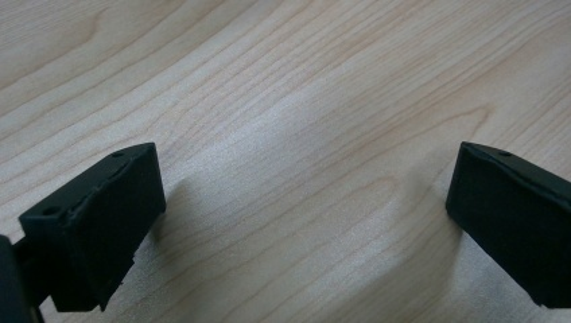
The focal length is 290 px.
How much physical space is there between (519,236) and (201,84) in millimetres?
109

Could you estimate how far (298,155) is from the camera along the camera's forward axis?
10.3 centimetres

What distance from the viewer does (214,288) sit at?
0.086 m

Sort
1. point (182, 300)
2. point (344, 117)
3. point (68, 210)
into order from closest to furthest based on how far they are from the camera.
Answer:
point (68, 210) < point (182, 300) < point (344, 117)

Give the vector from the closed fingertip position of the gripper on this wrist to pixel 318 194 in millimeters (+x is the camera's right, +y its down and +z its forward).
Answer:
(1, 9, -14)

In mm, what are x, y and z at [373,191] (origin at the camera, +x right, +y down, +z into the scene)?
(29, 10, 98)

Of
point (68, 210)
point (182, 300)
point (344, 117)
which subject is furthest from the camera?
point (344, 117)

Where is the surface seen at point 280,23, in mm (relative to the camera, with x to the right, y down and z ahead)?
(-2, -60, 126)

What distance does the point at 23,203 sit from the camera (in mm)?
95

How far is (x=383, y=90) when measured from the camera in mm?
113

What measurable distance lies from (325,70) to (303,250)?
0.070 meters

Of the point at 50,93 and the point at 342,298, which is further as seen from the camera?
the point at 50,93

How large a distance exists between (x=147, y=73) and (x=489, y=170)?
120 millimetres

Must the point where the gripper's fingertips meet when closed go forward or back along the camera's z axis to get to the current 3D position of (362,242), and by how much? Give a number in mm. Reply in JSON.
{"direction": "back", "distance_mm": 20}

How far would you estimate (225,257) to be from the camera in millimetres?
90

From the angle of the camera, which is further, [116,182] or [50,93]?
[50,93]

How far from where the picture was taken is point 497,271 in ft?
0.290

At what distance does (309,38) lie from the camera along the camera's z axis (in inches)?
4.83

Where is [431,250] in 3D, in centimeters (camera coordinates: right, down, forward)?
(4.5, 2.8, 9.1)

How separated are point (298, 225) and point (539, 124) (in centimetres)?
9.8

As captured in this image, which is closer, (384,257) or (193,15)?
(384,257)

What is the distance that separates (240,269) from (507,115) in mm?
112

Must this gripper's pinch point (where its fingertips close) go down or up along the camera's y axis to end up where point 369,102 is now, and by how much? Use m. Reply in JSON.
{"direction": "up", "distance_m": 0.024}

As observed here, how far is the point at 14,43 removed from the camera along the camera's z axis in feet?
0.393

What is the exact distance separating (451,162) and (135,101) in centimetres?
11.8

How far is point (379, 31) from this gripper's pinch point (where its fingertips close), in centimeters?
6.6

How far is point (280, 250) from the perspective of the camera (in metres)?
0.090
